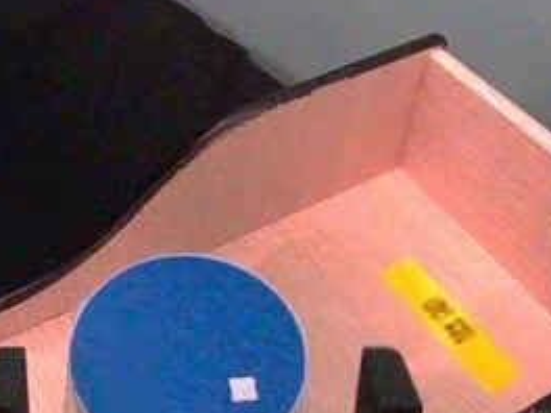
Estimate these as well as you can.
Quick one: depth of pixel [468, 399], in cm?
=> 25.0cm
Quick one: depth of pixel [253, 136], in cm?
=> 24.8cm
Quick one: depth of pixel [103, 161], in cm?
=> 41.6cm
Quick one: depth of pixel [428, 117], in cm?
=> 28.4cm
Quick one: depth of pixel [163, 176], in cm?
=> 24.0cm
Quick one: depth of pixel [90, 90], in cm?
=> 45.1cm
